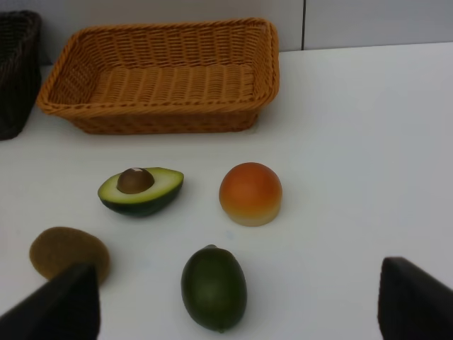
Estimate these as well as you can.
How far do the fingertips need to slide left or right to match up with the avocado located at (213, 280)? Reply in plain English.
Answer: Maybe 0.9 cm to the left.
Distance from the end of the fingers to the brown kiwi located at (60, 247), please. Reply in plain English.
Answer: 32.2 cm from the fingertips.
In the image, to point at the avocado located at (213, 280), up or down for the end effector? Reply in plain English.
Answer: That's a move down.
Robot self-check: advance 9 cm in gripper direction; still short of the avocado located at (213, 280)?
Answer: yes
